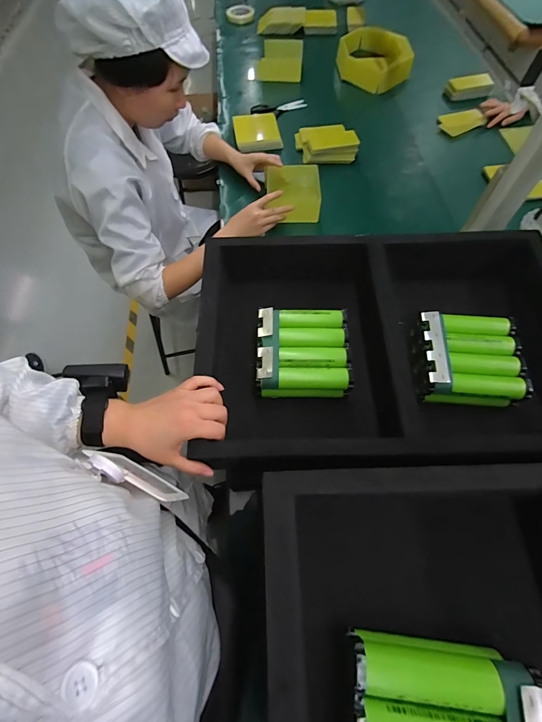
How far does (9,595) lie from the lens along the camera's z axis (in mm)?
170

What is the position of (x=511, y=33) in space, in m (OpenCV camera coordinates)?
(0.326, -0.445, 0.457)

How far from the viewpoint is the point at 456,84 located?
1176 millimetres

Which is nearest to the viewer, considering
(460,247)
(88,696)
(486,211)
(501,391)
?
(88,696)

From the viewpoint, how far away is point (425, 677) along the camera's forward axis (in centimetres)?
25.9

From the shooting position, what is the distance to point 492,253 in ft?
1.849

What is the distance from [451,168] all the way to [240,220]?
72.5 cm

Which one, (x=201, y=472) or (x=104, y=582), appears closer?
(x=104, y=582)

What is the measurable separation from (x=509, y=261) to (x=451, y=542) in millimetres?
454

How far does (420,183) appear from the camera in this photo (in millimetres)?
1056

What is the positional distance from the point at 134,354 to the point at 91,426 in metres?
1.352

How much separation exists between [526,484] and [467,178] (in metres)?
1.070

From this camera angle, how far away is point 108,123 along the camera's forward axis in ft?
2.426

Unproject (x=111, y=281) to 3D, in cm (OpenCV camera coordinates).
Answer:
(-49.2, -24.7, 103.9)

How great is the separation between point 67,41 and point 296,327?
69.3 centimetres

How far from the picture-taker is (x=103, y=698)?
0.178 meters

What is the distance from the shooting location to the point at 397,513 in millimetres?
385

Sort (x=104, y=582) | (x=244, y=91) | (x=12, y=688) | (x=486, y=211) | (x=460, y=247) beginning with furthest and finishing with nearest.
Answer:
(x=244, y=91) → (x=486, y=211) → (x=460, y=247) → (x=104, y=582) → (x=12, y=688)

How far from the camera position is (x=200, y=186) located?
1.997m

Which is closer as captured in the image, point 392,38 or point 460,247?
point 460,247

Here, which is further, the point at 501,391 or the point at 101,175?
the point at 101,175

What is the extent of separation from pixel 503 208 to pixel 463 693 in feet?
2.452

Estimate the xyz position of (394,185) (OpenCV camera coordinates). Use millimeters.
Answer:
(386, -547, 1047)
